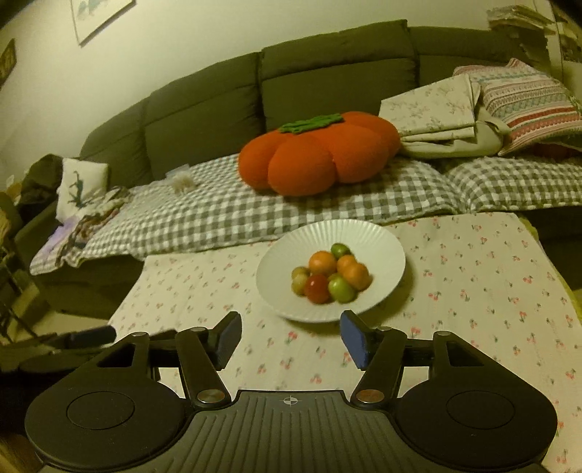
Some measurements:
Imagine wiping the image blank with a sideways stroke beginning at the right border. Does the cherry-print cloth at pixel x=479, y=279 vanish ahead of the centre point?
yes
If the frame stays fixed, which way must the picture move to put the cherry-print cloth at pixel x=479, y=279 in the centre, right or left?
left
